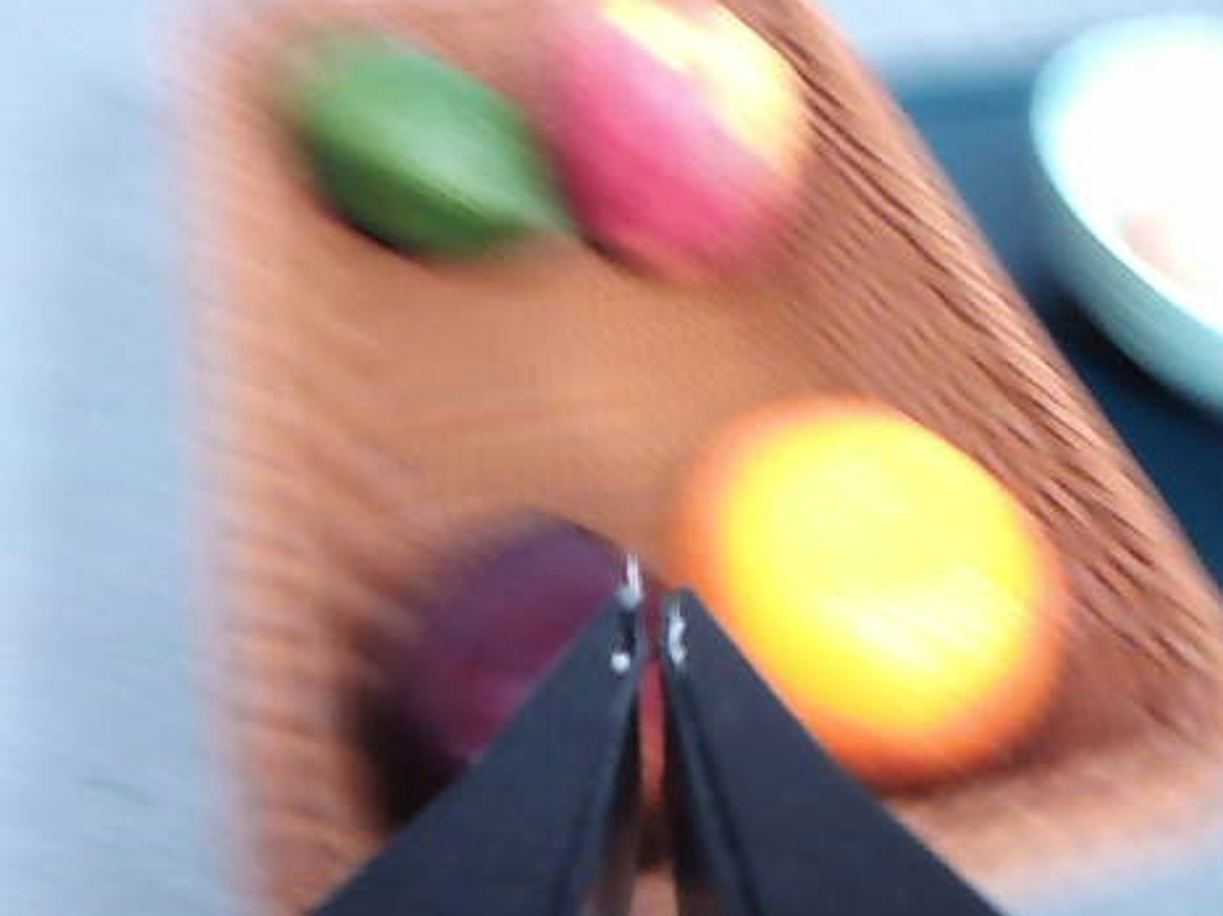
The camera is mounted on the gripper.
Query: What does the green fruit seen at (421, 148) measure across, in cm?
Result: 6 centimetres wide.
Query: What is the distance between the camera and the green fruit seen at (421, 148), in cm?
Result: 34 centimetres.
